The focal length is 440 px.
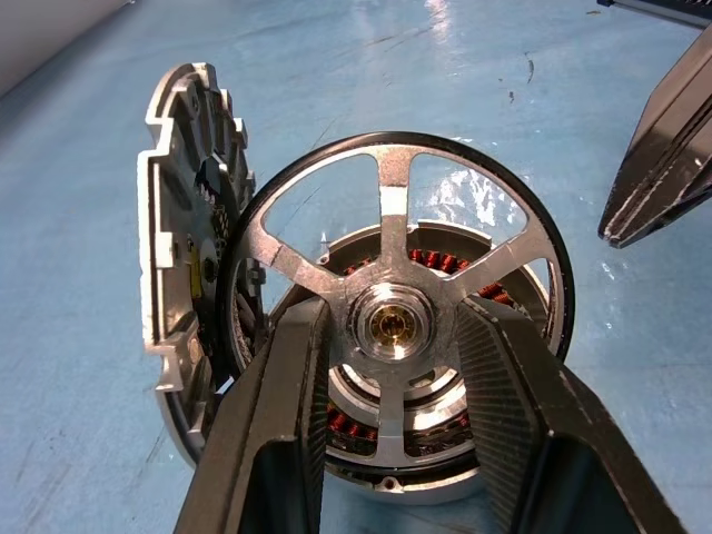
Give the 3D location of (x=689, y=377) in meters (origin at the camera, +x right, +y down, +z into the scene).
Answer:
(0.105, 0.033, 0.137)

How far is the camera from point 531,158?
0.222 metres

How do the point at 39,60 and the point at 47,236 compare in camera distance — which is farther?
the point at 39,60

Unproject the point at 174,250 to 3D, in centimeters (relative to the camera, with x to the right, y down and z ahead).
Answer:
(-3.3, -0.4, 8.0)

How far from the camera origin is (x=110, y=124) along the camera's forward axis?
14.69 inches

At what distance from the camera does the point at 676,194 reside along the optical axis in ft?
0.362

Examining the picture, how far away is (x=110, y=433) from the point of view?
17.5cm

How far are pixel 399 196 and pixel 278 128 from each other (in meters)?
0.232

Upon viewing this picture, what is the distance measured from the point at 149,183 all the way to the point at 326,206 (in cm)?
16.1

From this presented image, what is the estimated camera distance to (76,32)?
1.857 feet

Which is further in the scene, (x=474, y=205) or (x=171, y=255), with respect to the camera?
(x=474, y=205)

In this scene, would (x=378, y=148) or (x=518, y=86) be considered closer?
(x=378, y=148)

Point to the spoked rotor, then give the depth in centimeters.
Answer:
(384,223), 9.4 centimeters

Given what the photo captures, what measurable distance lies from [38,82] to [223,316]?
1.845 ft

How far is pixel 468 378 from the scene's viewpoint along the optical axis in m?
0.087

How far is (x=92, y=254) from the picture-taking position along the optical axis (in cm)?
25.7

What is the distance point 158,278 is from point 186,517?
1.56 inches

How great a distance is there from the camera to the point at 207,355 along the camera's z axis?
9.2 cm
